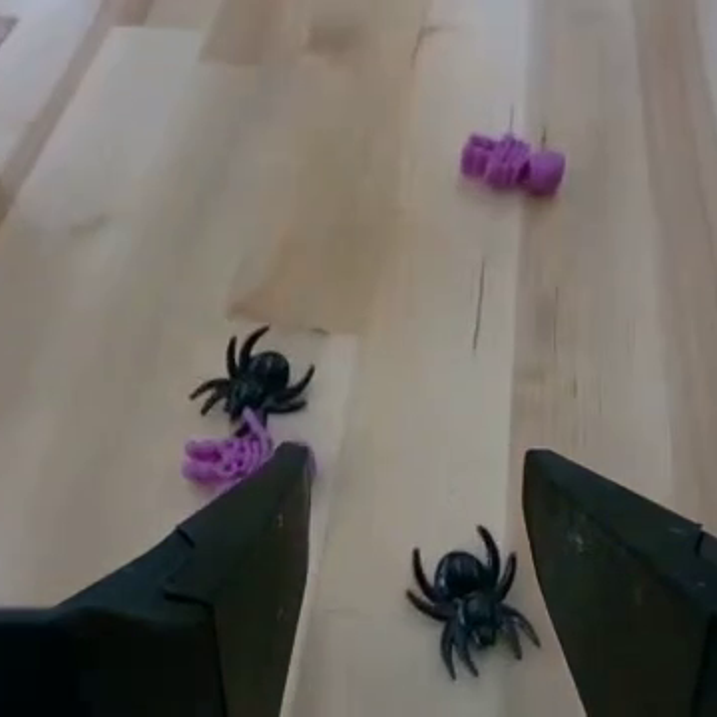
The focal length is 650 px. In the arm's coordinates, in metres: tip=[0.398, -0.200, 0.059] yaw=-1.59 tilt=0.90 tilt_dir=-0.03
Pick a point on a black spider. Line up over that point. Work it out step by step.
Black spider: pixel (469, 594)
Where the gripper would land: (396, 568)
Offset right in the picture: about 0.017 m
Offset up in the picture: about -0.008 m
Picture right, in the arm's axes = (cos(yaw), sin(yaw)) = (cos(-1.59), sin(-1.59)) = (-0.019, -1.000)
Picture up, in the arm's axes = (-sin(yaw), cos(yaw)) = (1.000, -0.019)
Move = offset right * picture right + offset up * picture up = 0.017 * (-0.019, -1.000) + (-0.008) * (1.000, -0.019) = (-0.008, -0.017) m
Goal = tip + move = (0.398, -0.200) + (-0.008, -0.017) = (0.390, -0.217) m
Length of the move = sqrt((-0.008)^2 + (-0.017)^2) = 0.019 m
Already lined up (within 0.02 m)? 0.019 < 0.02, so yes
